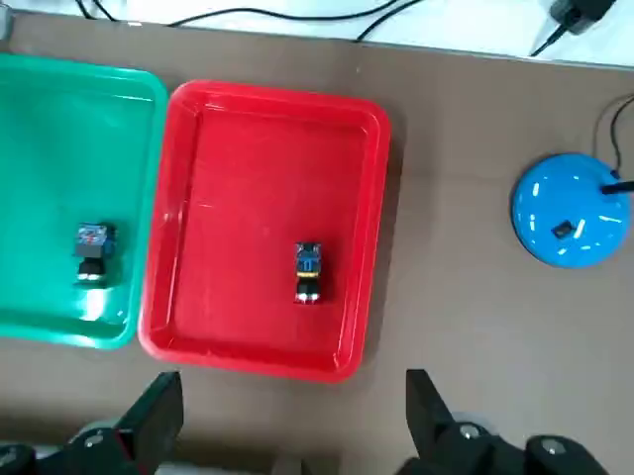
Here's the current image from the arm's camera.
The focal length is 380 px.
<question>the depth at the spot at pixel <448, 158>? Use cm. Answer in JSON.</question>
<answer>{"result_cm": 47.6}</answer>
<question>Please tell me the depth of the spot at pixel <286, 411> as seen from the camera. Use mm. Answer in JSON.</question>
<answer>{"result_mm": 472}</answer>
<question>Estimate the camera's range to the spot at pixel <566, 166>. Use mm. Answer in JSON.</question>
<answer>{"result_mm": 454}</answer>
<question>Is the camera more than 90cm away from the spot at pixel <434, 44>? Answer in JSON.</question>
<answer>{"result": false}</answer>
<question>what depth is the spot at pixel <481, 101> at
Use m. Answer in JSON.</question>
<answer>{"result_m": 0.476}</answer>
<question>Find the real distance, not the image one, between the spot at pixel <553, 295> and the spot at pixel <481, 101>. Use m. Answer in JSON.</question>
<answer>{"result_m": 0.257}</answer>
